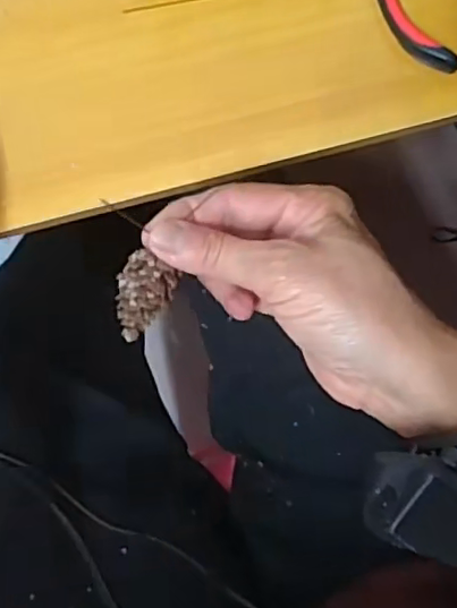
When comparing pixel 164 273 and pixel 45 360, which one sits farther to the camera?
pixel 45 360

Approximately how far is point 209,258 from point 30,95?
14.8 centimetres

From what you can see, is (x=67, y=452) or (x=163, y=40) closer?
(x=163, y=40)

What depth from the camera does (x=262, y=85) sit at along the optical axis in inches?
12.81

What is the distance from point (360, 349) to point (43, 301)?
0.856 ft

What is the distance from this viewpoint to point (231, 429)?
0.440 m

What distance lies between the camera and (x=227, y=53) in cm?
32.9

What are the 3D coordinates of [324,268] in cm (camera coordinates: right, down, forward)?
(3.7, -1.4, 24.7)

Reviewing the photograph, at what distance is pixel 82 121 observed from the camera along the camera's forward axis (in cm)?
33.3

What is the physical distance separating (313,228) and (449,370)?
0.254 ft

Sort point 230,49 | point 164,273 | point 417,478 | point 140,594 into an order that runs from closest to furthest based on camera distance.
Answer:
point 417,478
point 164,273
point 230,49
point 140,594

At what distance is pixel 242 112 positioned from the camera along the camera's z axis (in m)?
0.326

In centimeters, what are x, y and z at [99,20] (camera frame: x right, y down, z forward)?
(-6.8, -15.0, 33.5)

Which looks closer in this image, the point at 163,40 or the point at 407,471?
the point at 407,471

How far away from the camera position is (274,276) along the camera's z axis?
0.251 metres

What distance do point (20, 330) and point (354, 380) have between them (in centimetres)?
26.8

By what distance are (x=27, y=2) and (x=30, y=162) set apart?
0.087 metres

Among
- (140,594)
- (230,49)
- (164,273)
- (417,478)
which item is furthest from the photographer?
(140,594)

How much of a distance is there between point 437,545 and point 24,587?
0.297m

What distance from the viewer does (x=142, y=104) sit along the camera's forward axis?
0.332 m

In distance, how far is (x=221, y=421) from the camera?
45.2 centimetres

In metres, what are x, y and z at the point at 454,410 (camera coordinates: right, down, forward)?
(0.084, 0.039, 0.245)

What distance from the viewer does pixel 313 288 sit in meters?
0.245
